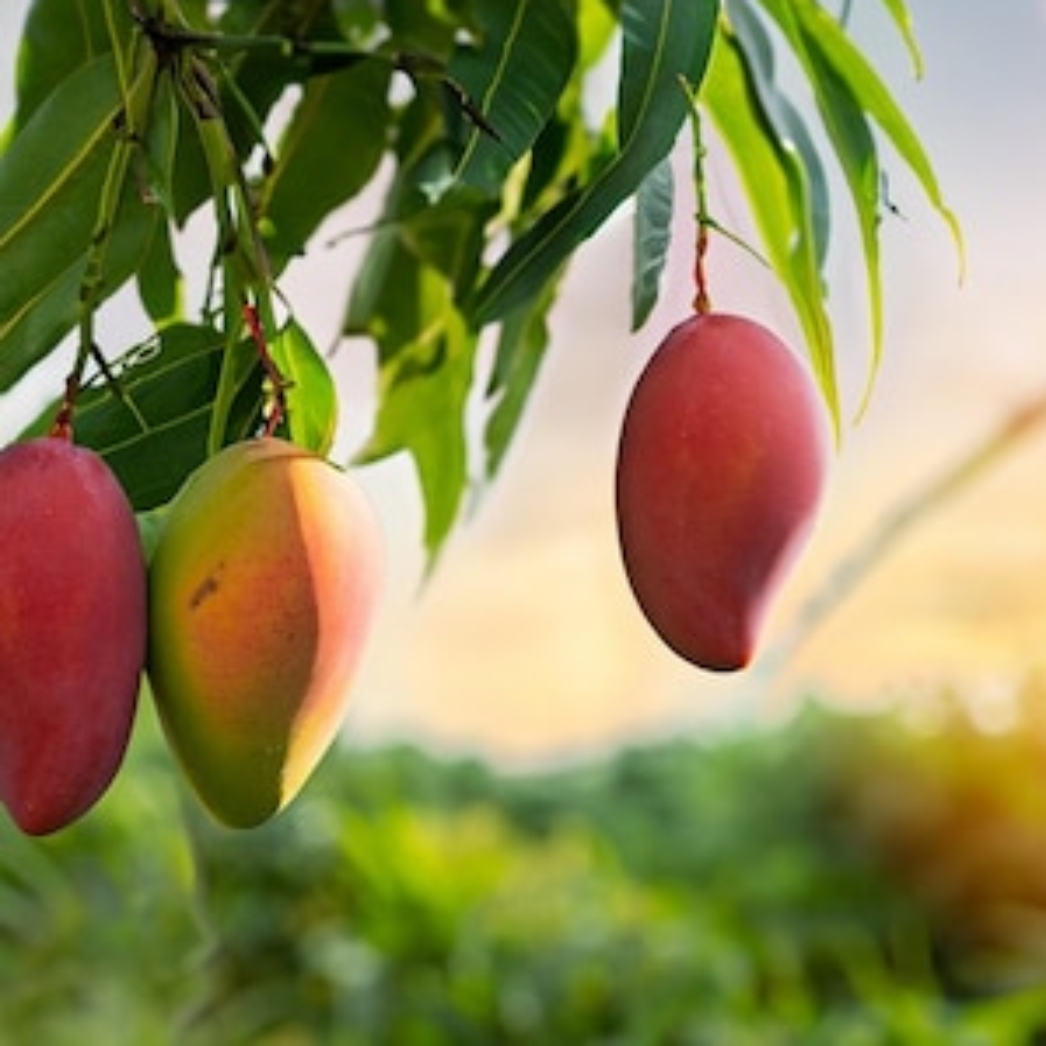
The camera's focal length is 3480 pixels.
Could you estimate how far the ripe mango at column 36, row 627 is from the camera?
Close to 41.6 in.
